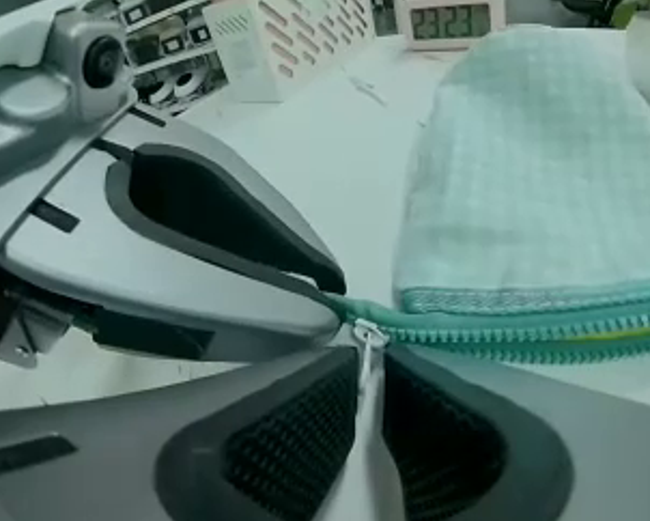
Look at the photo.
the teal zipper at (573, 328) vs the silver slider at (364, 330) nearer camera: the teal zipper
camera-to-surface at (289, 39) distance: 0.324 metres
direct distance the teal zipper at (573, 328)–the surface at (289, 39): 0.387 metres
